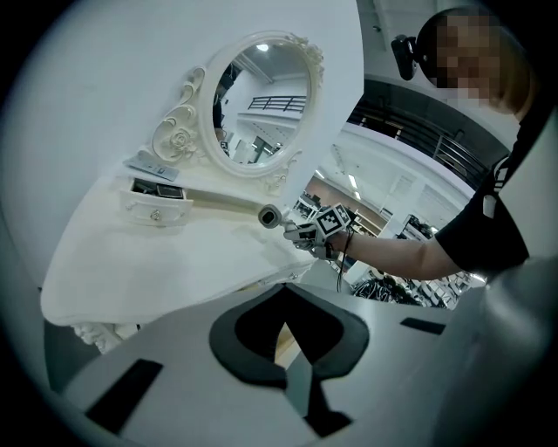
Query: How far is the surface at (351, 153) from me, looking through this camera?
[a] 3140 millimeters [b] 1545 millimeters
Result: a
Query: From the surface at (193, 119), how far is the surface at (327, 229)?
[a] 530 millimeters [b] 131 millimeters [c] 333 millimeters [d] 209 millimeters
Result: a
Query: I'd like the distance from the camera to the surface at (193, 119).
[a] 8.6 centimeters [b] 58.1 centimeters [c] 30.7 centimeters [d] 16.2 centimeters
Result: c
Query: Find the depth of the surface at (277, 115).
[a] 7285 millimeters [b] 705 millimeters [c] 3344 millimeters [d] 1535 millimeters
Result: c
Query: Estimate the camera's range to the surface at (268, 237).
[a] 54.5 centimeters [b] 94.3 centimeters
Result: a
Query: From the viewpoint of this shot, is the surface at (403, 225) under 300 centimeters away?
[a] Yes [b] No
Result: a
